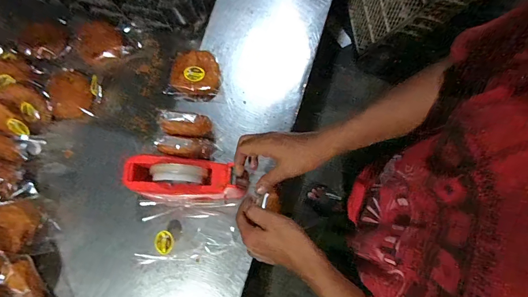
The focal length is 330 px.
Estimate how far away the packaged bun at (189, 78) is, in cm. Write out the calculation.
Edges: (169, 76), (221, 76)
True span ~ 10.7 cm
Apparent span = 221 - 169 = 52 px
Distance = focal length * true span / apparent span = 330 * 10.7 / 52 = 67.9 cm
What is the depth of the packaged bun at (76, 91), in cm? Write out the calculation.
Edges: (46, 90), (100, 90)
True span ~ 10.8 cm
Apparent span = 100 - 46 = 54 px
Distance = focal length * true span / apparent span = 330 * 10.8 / 54 = 66.0 cm
